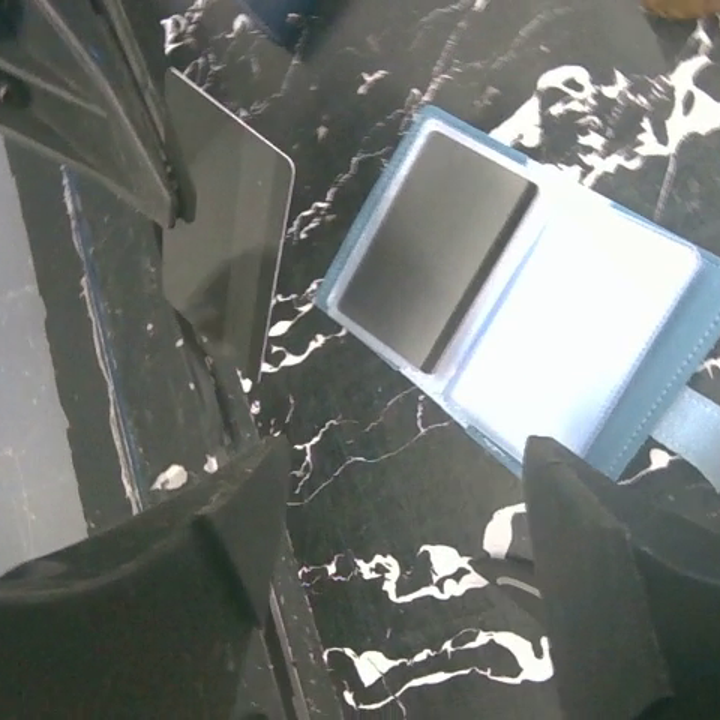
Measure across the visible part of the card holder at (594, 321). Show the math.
True span ≈ 10.2 cm
Edge pixels: (494, 453), (628, 208)
Span in the image = √((628 - 494)² + (453 - 208)²) = 279 px
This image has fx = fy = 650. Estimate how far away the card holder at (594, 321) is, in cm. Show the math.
Distance from the camera = focal length · true span / span in the image = 650 · 10.2 / 279 = 23.8 cm
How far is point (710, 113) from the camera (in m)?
0.23
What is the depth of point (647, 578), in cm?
7.6
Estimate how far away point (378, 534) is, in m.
0.29
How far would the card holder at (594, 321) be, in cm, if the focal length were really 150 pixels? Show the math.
Distance from the camera = focal length · true span / span in the image = 150 · 10.2 / 279 = 5.5 cm
